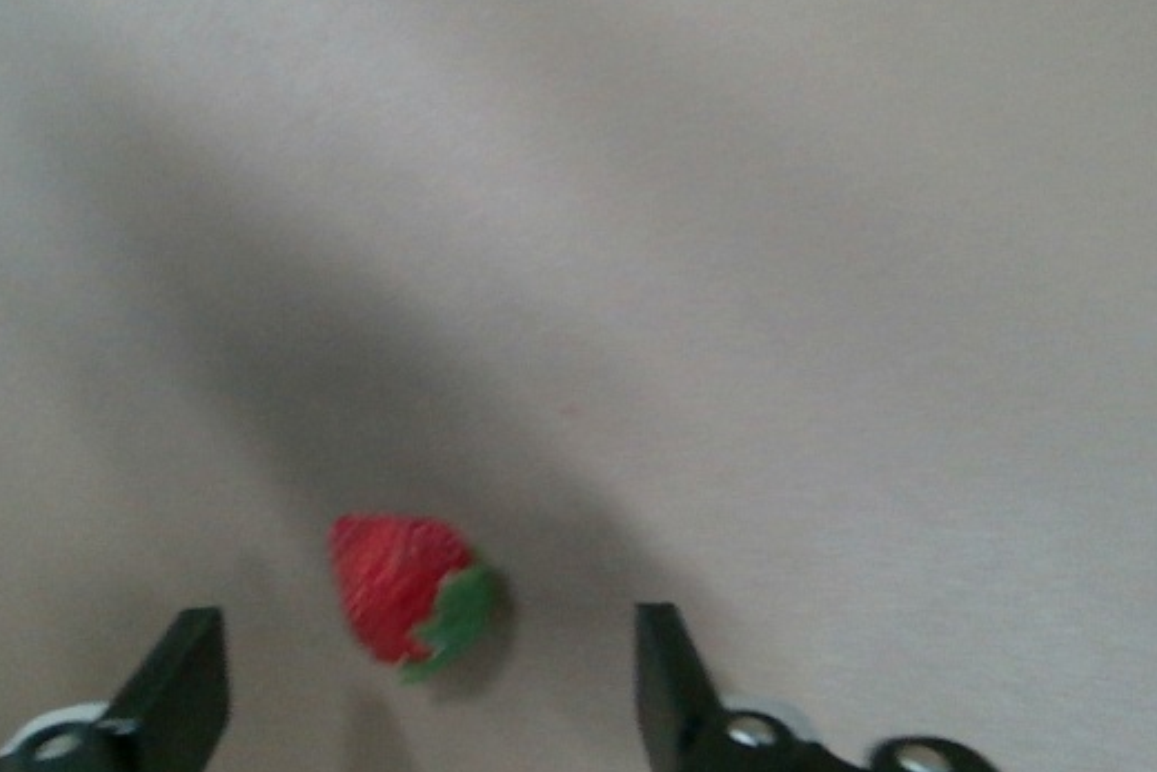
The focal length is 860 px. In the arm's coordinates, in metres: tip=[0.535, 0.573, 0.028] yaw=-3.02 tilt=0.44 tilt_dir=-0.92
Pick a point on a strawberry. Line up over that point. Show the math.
Strawberry: at (410, 595)
Spot straight below the gripper: (439, 638)
Gap right in the picture: about -0.005 m
Gap up in the picture: about 0.009 m
Picture right, in the arm's axes = (cos(yaw), sin(yaw)) = (cos(-3.02), sin(-3.02)) = (-0.993, -0.121)
Picture up, in the arm's axes = (-sin(yaw), cos(yaw)) = (0.121, -0.993)
Move = gap right * picture right + gap up * picture up = -0.005 * (-0.993, -0.121) + 0.009 * (0.121, -0.993) = (0.006, -0.008) m
New position = tip + move = (0.535, 0.573) + (0.006, -0.008) = (0.541, 0.565) m
Length of the move = sqrt(0.006^2 + (-0.008)^2) = 0.010 m
Already lined up (within 0.02 m)? 0.010 < 0.02, so yes
